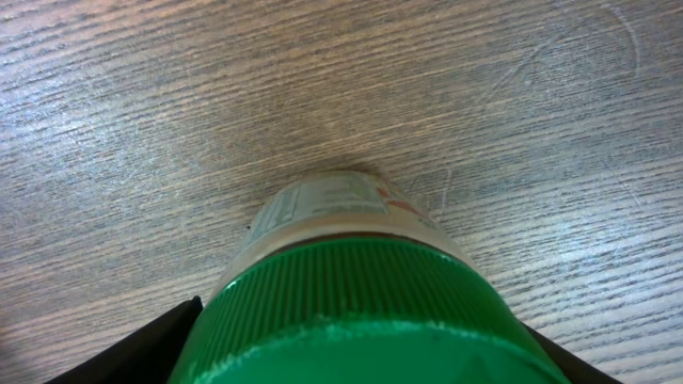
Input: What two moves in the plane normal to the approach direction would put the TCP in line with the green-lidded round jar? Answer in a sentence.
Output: Jog 3mm right and 35mm up.
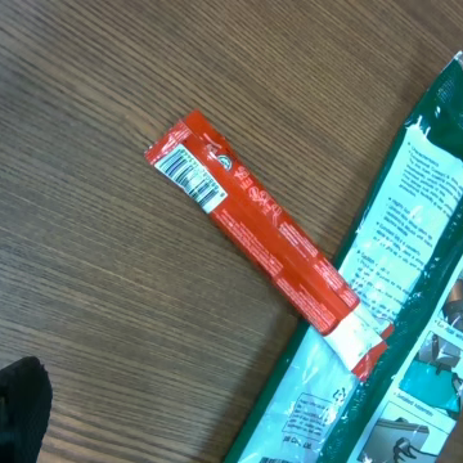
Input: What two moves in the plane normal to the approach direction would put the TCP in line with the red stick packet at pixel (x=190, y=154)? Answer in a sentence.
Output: Jog 35mm left and 19mm up.
